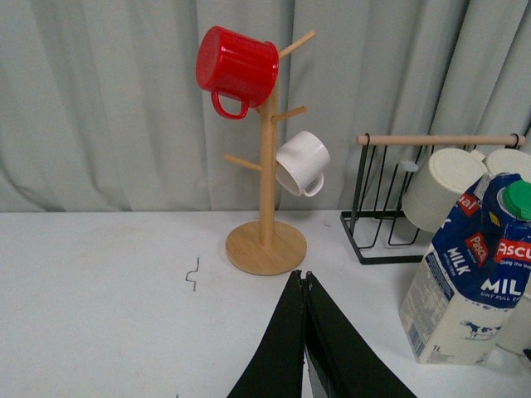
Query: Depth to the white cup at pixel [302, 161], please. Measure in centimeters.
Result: Approximately 44.8 centimetres
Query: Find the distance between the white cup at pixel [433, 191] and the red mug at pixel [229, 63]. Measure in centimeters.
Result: Approximately 29.3 centimetres
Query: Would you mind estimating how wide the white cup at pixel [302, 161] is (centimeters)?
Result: Approximately 8.6 centimetres
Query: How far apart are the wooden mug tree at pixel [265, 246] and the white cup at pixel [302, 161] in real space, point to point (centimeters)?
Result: Approximately 14.6 centimetres
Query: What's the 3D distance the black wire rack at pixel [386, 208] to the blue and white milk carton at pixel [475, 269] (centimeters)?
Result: Approximately 31.1 centimetres
